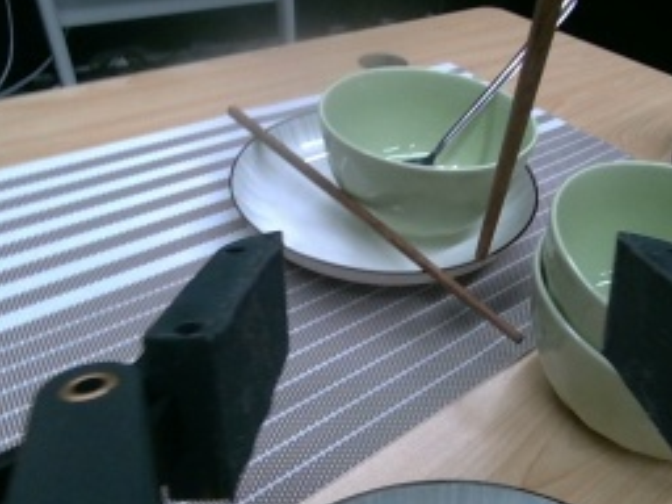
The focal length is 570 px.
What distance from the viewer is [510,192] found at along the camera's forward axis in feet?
1.115

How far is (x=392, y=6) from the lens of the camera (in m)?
2.480

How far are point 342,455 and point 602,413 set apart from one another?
0.105 metres

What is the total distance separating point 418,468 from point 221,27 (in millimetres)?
2285

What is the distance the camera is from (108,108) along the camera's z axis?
461mm

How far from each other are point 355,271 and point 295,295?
0.144 feet

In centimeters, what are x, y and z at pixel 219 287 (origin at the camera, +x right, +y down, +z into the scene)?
(-1.6, 0.5, 8.3)

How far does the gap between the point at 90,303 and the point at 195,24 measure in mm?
2145

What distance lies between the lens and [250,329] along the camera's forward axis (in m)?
0.084

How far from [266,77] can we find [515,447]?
39.6 centimetres

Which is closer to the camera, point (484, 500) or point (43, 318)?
point (484, 500)

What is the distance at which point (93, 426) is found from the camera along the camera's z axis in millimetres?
62

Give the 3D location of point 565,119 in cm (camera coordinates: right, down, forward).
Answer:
(19.9, -11.5, 47.4)

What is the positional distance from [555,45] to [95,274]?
537 mm

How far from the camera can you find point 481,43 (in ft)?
2.004

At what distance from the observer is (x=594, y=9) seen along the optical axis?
4.036 feet

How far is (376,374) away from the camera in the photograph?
26.7 cm

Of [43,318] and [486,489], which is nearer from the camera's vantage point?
[486,489]

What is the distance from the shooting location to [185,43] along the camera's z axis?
223.0 centimetres

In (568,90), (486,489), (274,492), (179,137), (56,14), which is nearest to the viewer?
(486,489)

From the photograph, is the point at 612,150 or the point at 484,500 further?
the point at 612,150

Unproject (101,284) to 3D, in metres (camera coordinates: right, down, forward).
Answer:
(-0.121, 0.017, 0.310)

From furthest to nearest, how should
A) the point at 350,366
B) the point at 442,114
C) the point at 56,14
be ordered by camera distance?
the point at 56,14 > the point at 442,114 > the point at 350,366
